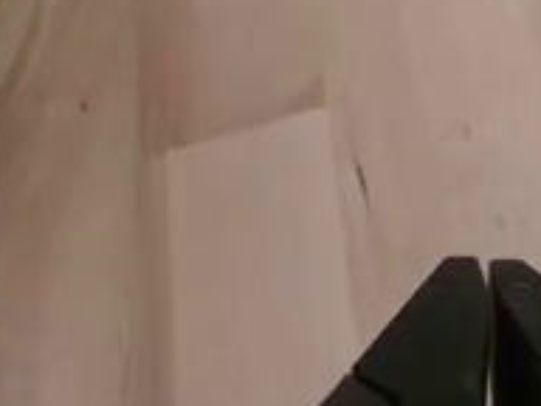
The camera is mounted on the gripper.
Operator: Pixel (x=139, y=232) — depth, in cm?
Robot: ~21.2 cm
Operator: Which sits closer to the camera, pixel (x=71, y=162) or pixel (x=508, y=328), in this frame?
Robot: Pixel (x=508, y=328)
Operator: Quick one: pixel (x=150, y=23) or pixel (x=243, y=348), which is farther out from the camera?
Robot: Pixel (x=150, y=23)
Operator: Which is closer: pixel (x=536, y=176), pixel (x=164, y=131)?
Robot: Pixel (x=536, y=176)
Operator: Estimate how far pixel (x=164, y=131) lies from pixel (x=243, y=348) in the physical scene. [cm]
Robot: ~5.6 cm
